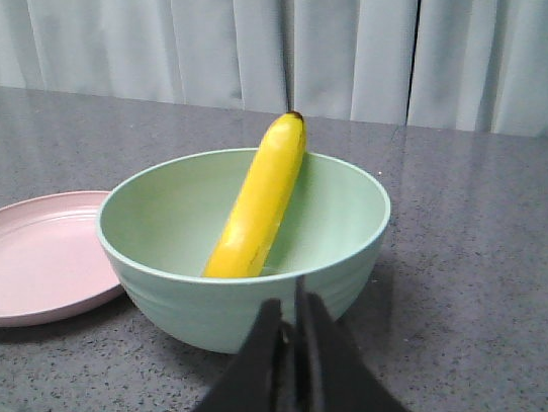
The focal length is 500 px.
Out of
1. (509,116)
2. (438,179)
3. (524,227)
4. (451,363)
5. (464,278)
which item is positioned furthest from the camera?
(509,116)

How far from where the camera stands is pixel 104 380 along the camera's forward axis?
1.100ft

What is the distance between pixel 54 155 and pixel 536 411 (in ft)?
2.12

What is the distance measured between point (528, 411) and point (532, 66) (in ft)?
1.80

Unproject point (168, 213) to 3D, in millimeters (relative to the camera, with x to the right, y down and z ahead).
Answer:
(-87, 6, 412)

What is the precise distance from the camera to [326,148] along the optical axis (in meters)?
0.71

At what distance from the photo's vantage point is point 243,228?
376mm

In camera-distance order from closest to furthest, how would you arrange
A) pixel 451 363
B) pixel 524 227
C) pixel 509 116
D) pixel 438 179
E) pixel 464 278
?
1. pixel 451 363
2. pixel 464 278
3. pixel 524 227
4. pixel 438 179
5. pixel 509 116

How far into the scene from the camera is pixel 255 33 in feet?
2.66

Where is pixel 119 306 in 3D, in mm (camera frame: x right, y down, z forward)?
(-122, 79, 401)

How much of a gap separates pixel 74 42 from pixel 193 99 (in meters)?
0.26

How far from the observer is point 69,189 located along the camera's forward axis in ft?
1.98

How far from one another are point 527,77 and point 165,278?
648 millimetres

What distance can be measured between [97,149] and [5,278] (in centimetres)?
32.3

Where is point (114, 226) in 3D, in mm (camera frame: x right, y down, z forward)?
(-112, 14, 354)

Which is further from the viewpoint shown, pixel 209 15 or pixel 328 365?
pixel 209 15

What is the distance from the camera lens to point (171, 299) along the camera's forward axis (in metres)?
0.27

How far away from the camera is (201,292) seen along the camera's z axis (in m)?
0.26

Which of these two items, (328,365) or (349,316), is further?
(349,316)

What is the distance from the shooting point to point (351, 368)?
82 mm

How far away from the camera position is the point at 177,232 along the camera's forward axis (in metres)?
0.42
